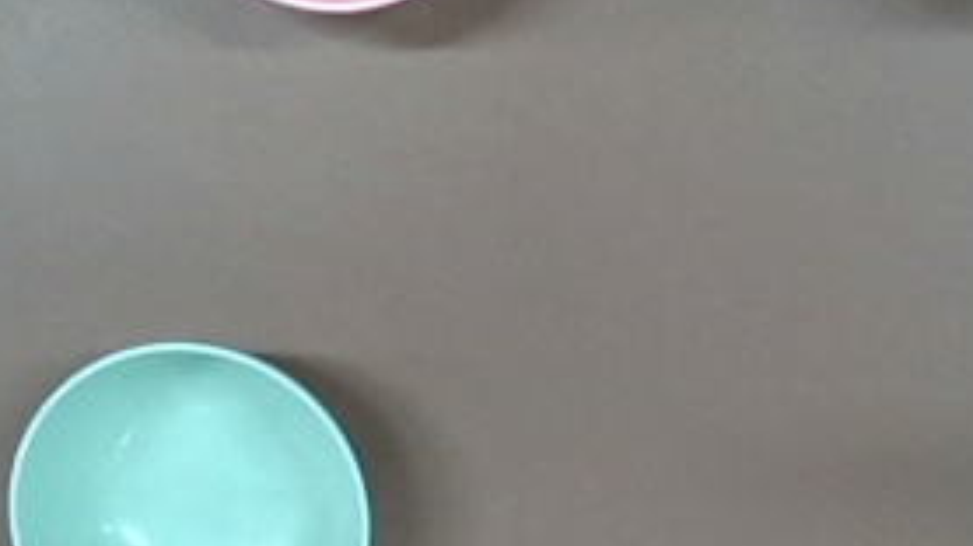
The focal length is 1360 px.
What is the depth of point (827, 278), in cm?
52.6
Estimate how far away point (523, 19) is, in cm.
50.7
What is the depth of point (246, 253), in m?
0.532
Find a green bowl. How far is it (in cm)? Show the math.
Pixel: (187, 495)
Edges: (12, 518), (369, 518)
Apparent size = 369 - 12 = 357 px
Actual size: about 13.5 cm
Distance = focal length * actual size / apparent size = 1360 * 13.5 / 357 = 51.4 cm
